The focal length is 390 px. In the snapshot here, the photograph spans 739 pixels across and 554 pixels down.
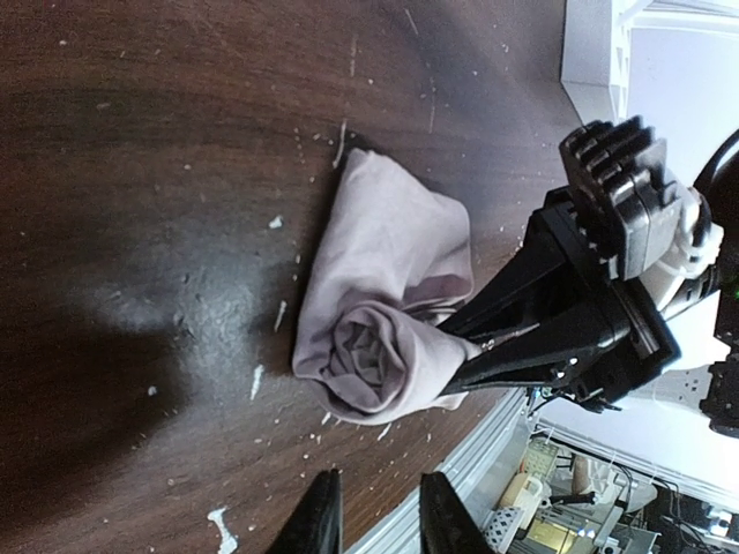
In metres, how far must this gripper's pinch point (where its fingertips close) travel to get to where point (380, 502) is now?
0.16

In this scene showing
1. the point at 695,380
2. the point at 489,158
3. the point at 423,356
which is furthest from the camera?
the point at 695,380

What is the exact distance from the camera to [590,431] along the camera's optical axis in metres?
0.78

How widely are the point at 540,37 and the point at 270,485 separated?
345mm

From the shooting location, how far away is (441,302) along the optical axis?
17.6cm

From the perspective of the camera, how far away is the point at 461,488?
1.263 ft

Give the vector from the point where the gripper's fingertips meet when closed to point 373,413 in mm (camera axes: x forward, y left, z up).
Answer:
(27, 3, 12)

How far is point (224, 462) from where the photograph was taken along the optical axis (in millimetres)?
113

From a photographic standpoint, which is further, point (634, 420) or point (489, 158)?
point (634, 420)

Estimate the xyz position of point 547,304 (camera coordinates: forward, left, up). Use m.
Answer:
(0.176, -0.081, -0.008)

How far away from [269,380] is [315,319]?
0.03m

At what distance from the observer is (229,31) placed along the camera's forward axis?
76 millimetres

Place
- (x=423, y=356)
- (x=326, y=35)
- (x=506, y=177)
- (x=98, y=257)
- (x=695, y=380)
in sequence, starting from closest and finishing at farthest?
(x=98, y=257) → (x=326, y=35) → (x=423, y=356) → (x=506, y=177) → (x=695, y=380)

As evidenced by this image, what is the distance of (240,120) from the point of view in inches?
3.48

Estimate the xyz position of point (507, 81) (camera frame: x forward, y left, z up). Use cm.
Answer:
(21.2, -8.0, 13.0)

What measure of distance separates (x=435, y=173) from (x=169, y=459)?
0.507 ft

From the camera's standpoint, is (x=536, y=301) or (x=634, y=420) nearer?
(x=536, y=301)

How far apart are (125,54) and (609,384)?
0.21 metres

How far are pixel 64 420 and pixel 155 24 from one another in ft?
0.30

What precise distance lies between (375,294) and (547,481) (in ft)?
3.23

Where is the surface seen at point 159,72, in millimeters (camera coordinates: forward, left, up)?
(67, 49, 48)

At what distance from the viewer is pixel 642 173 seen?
79mm

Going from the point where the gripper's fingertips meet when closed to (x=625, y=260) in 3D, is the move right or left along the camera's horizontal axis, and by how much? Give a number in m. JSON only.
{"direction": "right", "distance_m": 0.072}

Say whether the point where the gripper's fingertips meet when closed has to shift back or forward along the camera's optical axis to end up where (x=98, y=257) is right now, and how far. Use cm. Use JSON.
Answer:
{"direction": "back", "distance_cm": 2.5}

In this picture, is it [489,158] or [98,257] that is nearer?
[98,257]

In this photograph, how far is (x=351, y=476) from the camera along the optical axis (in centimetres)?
18.6

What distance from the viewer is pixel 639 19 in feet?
1.52
